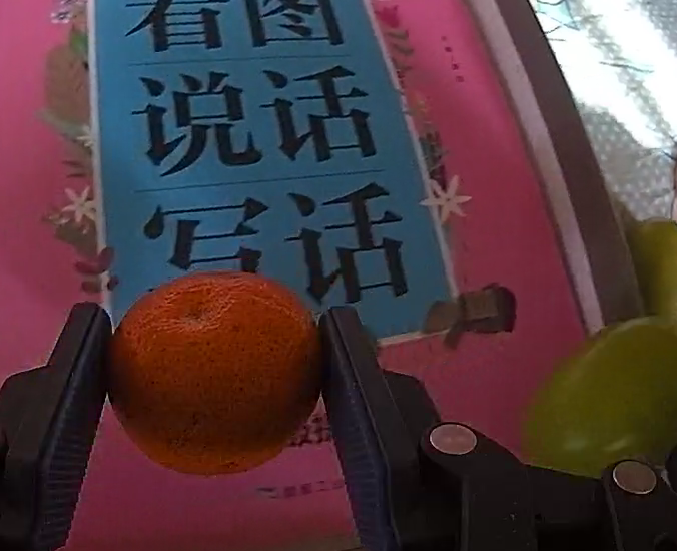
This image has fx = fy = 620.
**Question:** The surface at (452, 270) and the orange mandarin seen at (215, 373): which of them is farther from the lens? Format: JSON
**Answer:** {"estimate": "surface at (452, 270)"}

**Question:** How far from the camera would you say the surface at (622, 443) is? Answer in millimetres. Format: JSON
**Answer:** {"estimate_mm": 141}

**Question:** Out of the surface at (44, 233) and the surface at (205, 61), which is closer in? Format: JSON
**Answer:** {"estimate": "surface at (44, 233)"}

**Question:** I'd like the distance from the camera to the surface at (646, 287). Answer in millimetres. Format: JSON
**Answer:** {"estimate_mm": 225}

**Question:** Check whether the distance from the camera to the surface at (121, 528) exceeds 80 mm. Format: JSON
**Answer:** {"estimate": true}

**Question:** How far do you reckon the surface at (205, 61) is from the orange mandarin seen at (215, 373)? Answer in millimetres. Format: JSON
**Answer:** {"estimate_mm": 144}

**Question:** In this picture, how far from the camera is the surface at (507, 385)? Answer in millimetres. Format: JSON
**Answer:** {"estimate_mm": 208}

